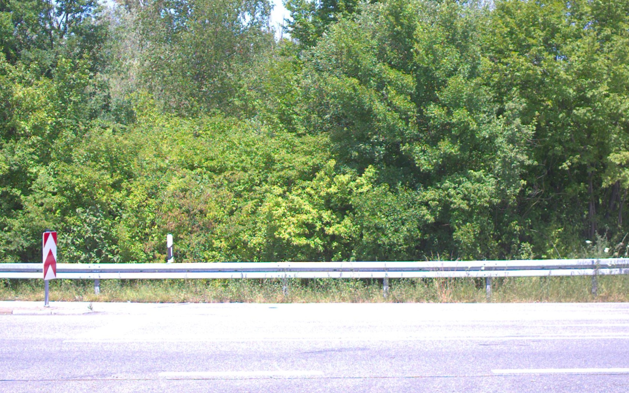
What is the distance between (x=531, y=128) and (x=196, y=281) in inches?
288

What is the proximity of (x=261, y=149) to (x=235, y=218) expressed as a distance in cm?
267

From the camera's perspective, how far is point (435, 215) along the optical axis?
2653 cm

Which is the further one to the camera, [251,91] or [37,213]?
[251,91]

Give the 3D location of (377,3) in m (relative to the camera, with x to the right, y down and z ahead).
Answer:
(1.55, -4.72, 31.64)

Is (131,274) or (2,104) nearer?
(131,274)

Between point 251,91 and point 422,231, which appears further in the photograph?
point 251,91

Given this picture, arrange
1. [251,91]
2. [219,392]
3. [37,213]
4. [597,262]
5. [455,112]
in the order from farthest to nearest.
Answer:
[251,91]
[37,213]
[455,112]
[597,262]
[219,392]

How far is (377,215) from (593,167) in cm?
696

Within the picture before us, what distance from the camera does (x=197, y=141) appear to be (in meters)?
33.2

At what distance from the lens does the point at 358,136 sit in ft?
91.3

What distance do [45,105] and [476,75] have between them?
10.3 metres

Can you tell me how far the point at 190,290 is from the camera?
25.7 m

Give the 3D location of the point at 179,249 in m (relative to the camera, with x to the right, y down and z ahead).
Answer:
(-2.98, 1.16, 28.38)

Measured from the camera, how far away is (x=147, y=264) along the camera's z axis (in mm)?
25997

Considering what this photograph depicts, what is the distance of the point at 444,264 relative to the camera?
81.3 ft

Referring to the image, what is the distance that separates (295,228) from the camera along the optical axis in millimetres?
27233

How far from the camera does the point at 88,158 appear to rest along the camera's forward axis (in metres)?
29.3

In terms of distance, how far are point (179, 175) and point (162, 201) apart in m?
1.05

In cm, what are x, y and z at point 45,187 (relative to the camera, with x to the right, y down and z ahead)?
(-626, -20, 2982)

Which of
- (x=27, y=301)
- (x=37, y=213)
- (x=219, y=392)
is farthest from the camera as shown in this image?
(x=37, y=213)

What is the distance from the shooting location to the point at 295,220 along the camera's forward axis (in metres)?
27.1

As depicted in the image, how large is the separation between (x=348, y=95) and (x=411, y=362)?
49.2 ft
